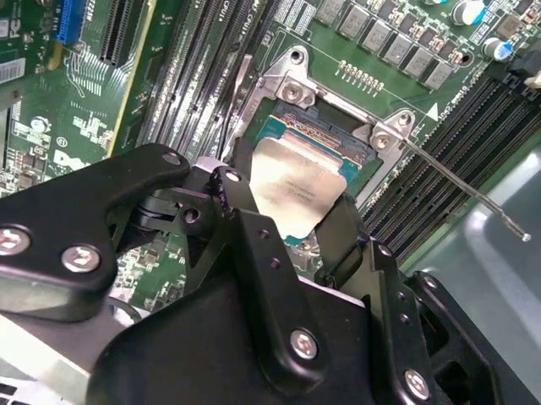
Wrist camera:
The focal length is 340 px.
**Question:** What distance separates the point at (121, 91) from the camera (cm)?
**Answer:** 15.1 centimeters.

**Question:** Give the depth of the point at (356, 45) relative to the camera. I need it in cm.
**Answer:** 13.7 centimeters.

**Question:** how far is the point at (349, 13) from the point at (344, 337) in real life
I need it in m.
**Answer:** 0.114 meters.

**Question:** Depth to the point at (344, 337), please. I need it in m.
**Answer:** 0.078 meters.

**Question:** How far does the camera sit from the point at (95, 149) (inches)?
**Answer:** 6.6 inches.

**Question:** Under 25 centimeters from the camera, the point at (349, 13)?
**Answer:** Yes.

